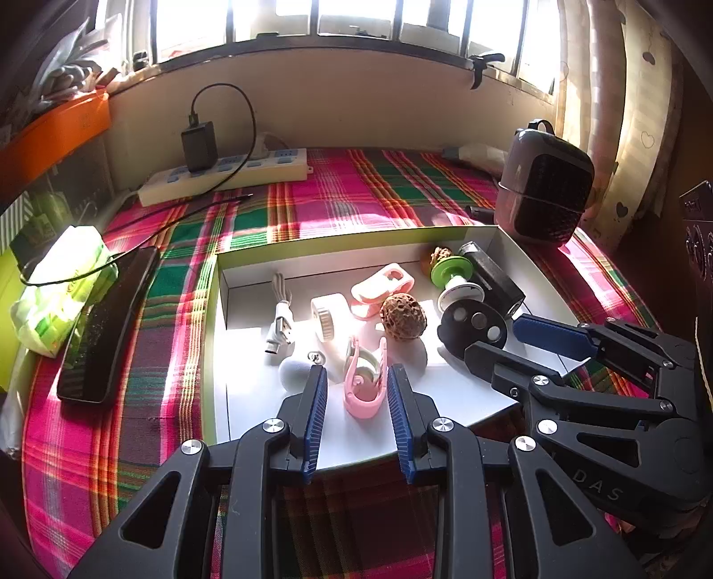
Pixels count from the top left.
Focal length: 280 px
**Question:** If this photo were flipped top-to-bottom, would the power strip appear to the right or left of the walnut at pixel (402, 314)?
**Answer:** Left

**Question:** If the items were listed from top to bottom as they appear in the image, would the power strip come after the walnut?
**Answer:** No

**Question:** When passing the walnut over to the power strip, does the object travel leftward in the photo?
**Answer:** Yes

